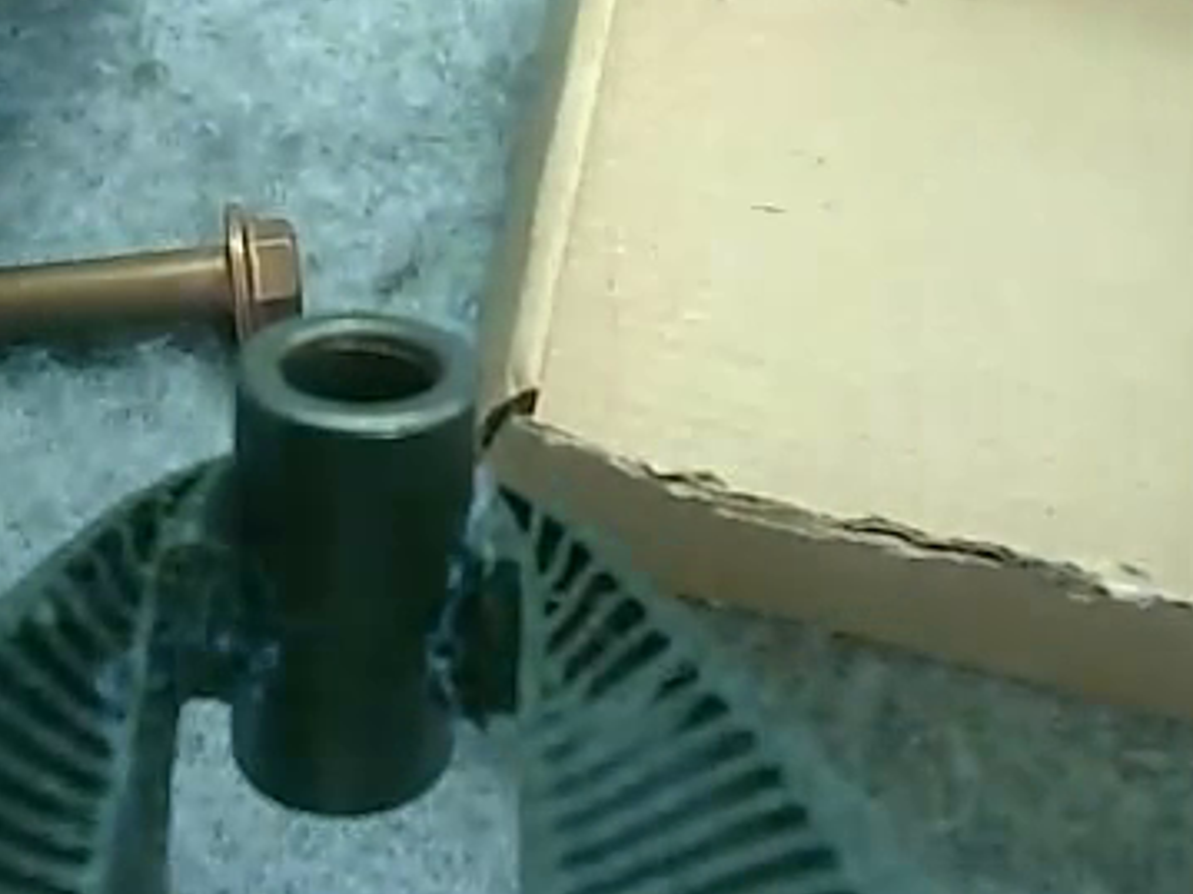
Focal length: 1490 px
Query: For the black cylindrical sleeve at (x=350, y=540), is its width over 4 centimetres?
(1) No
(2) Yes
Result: 1
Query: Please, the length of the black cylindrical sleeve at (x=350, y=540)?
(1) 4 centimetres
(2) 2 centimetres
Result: 1
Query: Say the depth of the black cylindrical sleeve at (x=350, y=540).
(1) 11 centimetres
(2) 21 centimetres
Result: 1
